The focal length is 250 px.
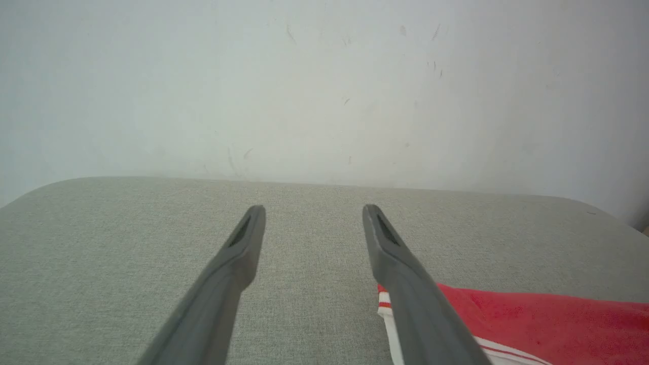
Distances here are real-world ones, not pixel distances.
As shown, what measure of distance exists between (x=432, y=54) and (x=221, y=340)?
555 mm

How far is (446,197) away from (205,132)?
0.49 m

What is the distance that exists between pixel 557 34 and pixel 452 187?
0.38m

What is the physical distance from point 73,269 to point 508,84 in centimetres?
75.4

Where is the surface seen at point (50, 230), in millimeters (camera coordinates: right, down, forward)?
(-321, 64, 279)

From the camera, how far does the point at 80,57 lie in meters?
0.44

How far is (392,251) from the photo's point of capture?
3.13 inches

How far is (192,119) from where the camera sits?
1.693 feet

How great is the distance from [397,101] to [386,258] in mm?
499

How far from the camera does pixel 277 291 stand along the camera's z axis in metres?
0.23

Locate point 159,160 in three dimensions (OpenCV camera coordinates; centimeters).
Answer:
(-36.9, -3.4, 55.8)

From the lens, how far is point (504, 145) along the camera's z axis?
23.49 inches

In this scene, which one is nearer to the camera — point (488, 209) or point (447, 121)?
point (488, 209)

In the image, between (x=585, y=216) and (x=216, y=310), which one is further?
(x=585, y=216)

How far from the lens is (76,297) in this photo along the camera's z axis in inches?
8.12

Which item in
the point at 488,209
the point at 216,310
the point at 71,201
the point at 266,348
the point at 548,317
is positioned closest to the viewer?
the point at 216,310

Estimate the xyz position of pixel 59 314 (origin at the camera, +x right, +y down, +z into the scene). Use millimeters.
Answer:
(-217, 114, 192)

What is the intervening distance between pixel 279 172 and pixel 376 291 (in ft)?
1.32

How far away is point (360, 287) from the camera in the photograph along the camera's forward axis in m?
0.24

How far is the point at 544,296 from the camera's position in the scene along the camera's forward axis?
24.2 cm

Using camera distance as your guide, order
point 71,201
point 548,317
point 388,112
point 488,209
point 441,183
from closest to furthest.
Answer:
point 548,317, point 71,201, point 488,209, point 388,112, point 441,183

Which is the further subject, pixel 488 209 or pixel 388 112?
pixel 388 112

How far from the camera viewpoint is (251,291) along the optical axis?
0.743ft
